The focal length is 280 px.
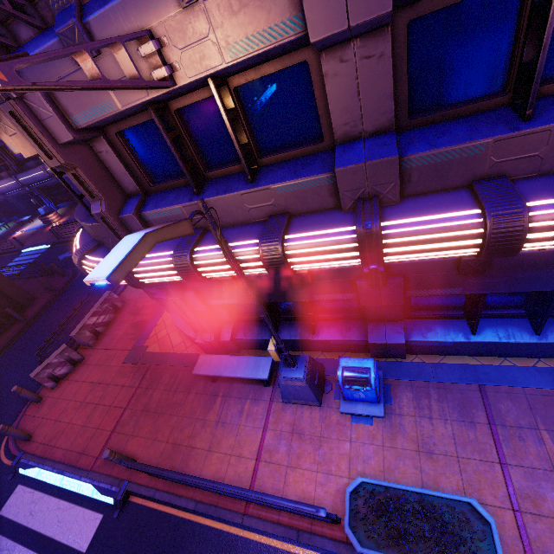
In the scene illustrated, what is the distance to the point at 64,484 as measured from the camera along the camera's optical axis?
795cm

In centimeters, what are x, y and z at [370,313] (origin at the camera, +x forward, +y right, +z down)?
(712, 242, 95)

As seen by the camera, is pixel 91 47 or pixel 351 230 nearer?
pixel 91 47

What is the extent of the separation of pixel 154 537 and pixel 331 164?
8.88 m

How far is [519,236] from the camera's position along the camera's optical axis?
3.39m

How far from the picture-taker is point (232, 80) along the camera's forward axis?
4164mm

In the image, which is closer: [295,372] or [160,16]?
[160,16]

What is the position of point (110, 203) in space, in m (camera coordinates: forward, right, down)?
(5.66, -3.40, -1.49)

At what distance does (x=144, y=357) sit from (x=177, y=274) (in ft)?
20.9

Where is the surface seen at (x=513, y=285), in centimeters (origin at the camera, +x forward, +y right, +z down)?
(505, 431, 15)

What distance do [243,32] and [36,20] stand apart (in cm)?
291

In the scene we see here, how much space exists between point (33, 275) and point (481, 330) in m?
26.3

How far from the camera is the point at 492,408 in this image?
5945 millimetres

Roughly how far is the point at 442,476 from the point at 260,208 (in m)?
6.27

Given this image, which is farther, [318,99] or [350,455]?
[350,455]

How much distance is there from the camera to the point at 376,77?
367 centimetres

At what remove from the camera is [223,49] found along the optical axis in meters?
3.47

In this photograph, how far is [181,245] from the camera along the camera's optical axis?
5391mm

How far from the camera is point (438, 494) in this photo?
4.66 metres

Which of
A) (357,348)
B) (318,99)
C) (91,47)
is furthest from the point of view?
(357,348)

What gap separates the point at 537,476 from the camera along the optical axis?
5.02 m

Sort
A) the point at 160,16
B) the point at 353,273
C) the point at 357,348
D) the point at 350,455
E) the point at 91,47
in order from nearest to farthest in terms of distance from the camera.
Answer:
the point at 91,47 < the point at 160,16 < the point at 353,273 < the point at 350,455 < the point at 357,348

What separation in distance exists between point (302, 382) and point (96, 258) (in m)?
5.69
